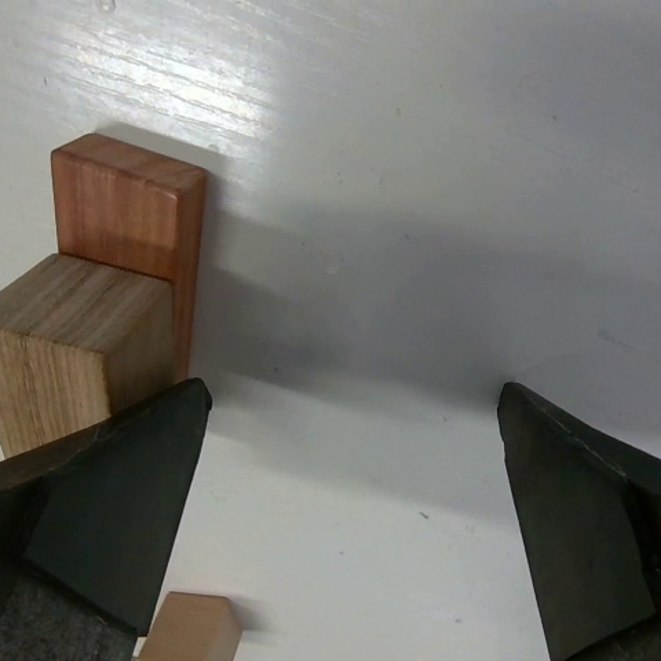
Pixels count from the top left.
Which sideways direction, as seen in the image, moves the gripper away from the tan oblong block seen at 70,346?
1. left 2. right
2. right
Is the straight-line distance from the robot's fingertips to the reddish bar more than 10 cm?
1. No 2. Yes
1. No
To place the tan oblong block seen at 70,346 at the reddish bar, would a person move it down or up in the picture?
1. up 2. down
1. up
